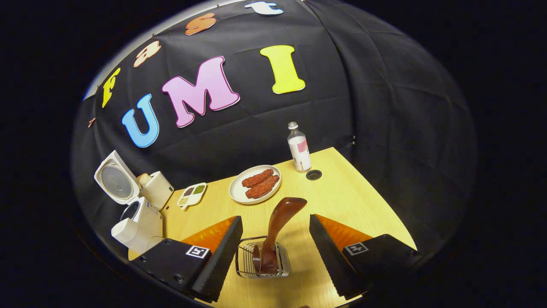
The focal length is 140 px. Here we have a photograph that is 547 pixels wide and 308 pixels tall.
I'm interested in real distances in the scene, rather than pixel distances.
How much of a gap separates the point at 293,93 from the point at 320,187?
48.9 centimetres

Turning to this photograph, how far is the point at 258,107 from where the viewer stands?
1.932 ft

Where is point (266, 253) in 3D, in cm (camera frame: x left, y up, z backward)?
(1.3, -15.8, -15.2)

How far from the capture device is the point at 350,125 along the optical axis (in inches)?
27.64

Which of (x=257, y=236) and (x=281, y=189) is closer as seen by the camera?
(x=257, y=236)

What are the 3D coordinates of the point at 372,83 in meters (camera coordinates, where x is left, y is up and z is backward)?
(-0.481, 0.412, -0.443)

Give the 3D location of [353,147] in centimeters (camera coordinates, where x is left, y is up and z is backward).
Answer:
(-50.0, 6.8, -76.7)

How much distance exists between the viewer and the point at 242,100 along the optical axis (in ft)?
1.844

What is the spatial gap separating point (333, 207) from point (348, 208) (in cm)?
3.8

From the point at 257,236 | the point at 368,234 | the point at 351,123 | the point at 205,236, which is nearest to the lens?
the point at 205,236

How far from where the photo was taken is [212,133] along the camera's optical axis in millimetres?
606

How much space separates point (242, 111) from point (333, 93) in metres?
0.480

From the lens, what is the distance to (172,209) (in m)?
0.475

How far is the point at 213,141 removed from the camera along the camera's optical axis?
625 mm

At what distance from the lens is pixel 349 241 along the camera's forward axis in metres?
0.074

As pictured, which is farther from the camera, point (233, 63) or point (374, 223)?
point (233, 63)

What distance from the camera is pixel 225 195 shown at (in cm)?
48.8

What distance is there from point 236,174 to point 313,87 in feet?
2.157

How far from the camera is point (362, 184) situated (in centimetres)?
32.6

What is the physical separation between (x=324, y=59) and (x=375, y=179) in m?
0.839

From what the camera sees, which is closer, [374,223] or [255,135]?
[374,223]

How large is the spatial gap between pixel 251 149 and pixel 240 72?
0.431 m

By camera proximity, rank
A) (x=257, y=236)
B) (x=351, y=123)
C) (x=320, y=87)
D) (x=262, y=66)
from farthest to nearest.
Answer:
(x=351, y=123), (x=320, y=87), (x=262, y=66), (x=257, y=236)
